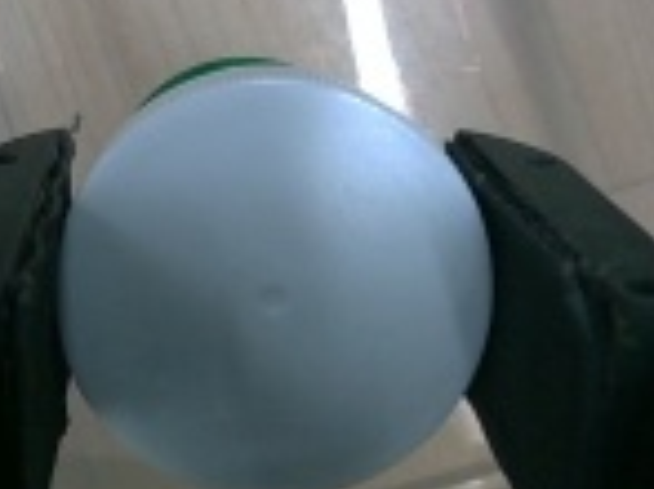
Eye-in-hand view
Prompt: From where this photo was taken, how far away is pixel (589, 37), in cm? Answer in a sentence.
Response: The camera is separated from pixel (589, 37) by 18.4 cm.

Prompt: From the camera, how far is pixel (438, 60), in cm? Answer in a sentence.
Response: The distance between the lens and pixel (438, 60) is 18.1 cm.

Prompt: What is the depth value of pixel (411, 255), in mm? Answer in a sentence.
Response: Pixel (411, 255) appears at a camera distance of 87 mm.

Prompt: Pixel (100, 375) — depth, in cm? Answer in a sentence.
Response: The distance from the camera to pixel (100, 375) is 8.6 cm.

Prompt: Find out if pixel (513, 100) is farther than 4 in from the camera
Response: Yes.

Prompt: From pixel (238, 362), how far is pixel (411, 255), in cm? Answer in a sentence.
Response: The real-world distance between pixel (238, 362) and pixel (411, 255) is approximately 1.8 cm.

